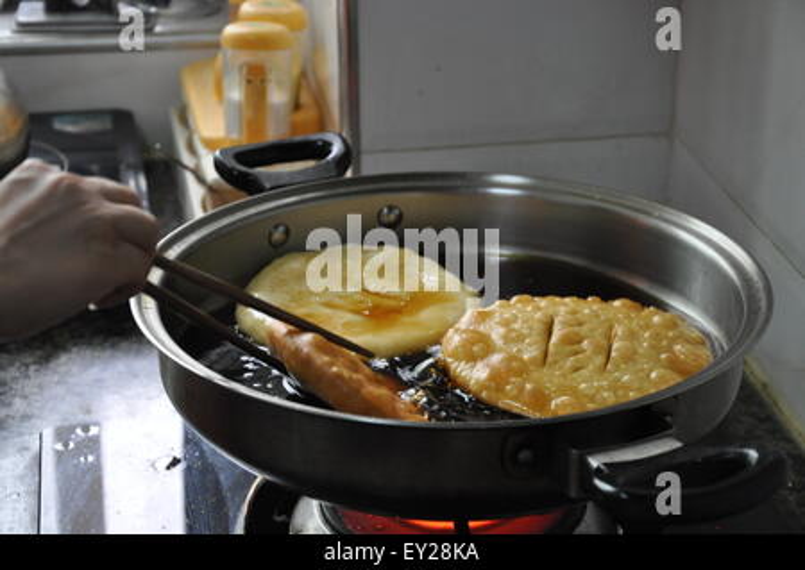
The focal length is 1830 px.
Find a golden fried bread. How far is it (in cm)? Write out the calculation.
Position in the image: (567, 352)
Opposite edges: (442, 356), (707, 349)
Size in pixels = √((707 − 442)² + (356 − 349)²) = 265 px
Physical size ≈ 14.4 cm
Depth = focal length × physical size / size in pixels = 1830 × 14.4 / 265 = 99.4 cm
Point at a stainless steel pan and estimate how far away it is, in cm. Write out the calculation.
Position in the image: (482, 445)
Opposite edges: (133, 301), (739, 381)
Size in pixels = √((739 − 133)² + (381 − 301)²) = 611 px
Physical size ≈ 29.8 cm
Depth = focal length × physical size / size in pixels = 1830 × 29.8 / 611 = 89.3 cm
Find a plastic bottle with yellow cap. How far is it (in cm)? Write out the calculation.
Position in the image: (256, 81)
Opposite edges: (256, 22), (256, 142)
Size in pixels = 142 − 22 = 120 px
Physical size ≈ 8.9 cm
Depth = focal length × physical size / size in pixels = 1830 × 8.9 / 120 = 135.7 cm
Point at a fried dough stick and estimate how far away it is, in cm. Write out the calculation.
Position in the image: (338, 374)
Opposite edges: (265, 331), (426, 420)
Size in pixels = √((426 − 265)² + (420 − 331)²) = 184 px
Physical size ≈ 9.5 cm
Depth = focal length × physical size / size in pixels = 1830 × 9.5 / 184 = 94.5 cm
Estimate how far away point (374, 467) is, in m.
0.868
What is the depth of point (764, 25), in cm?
109.4
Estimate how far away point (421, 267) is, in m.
1.101
